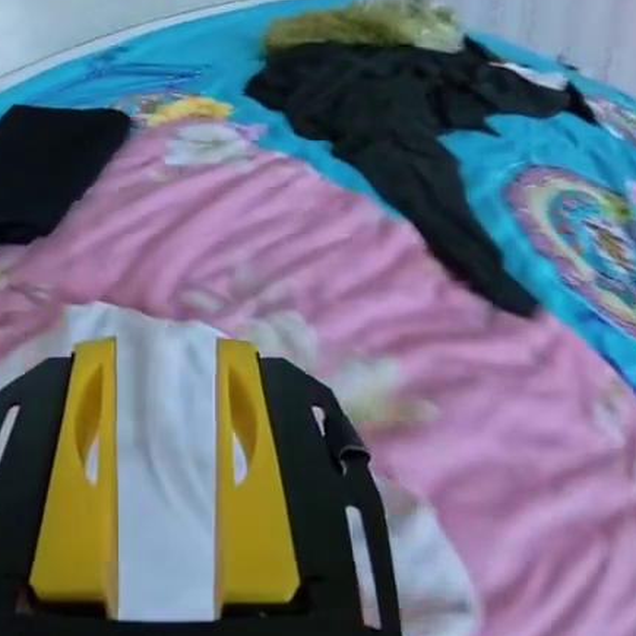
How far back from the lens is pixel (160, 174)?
~0.478 metres
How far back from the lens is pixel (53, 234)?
~0.396 metres
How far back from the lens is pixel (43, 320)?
~0.320 metres
